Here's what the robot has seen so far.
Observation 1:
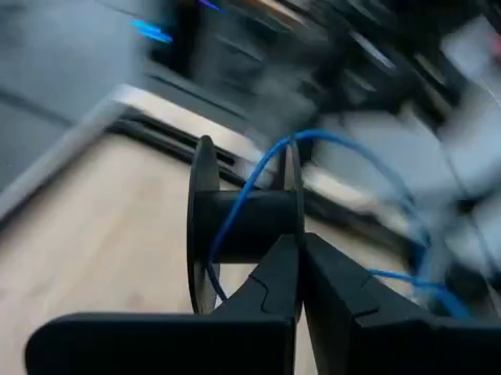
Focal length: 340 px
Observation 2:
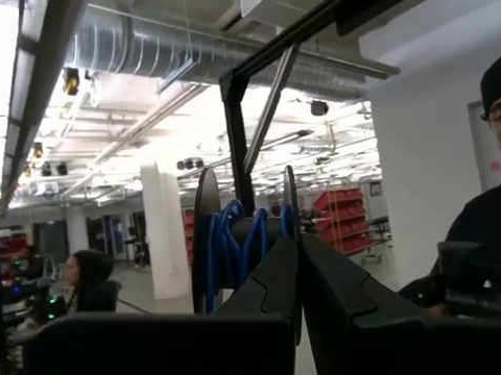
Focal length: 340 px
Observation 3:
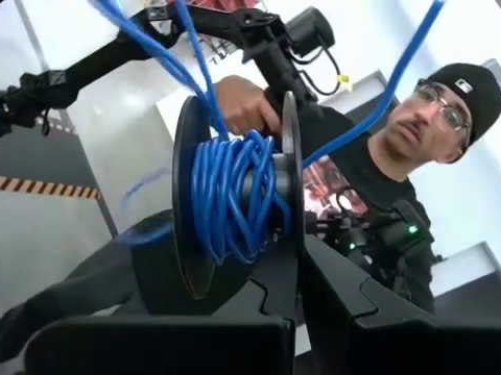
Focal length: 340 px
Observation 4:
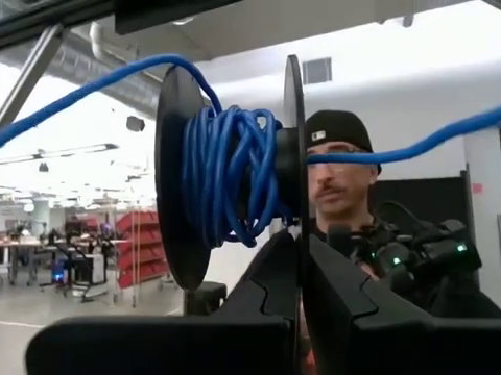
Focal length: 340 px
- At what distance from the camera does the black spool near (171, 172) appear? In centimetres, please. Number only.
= 10.3
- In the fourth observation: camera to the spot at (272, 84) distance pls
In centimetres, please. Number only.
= 344.9
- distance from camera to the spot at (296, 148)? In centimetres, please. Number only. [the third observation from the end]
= 503.3
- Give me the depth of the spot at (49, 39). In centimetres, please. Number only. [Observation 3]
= 258.1
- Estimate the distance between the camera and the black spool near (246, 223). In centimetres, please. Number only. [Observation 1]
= 12.1
